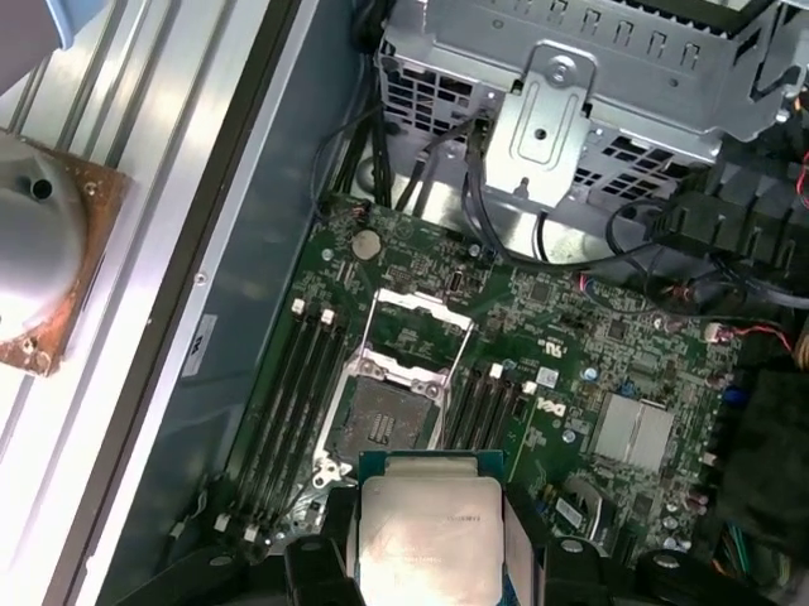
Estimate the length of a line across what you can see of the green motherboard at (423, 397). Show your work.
Actual size ≈ 29.9 cm
Edges: (268, 346), (690, 487)
Size in pixels = √((690 − 268)² + (487 − 346)²) = 445 px
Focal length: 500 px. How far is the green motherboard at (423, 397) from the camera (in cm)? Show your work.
Distance = focal length × actual size / size in pixels = 500 × 29.9 / 445 = 33.6 cm
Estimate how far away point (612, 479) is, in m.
0.334
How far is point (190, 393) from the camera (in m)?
0.237
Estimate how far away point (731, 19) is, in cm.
26.9
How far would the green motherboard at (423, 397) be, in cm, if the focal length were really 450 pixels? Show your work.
Distance = focal length × actual size / size in pixels = 450 × 29.9 / 445 = 30.2 cm
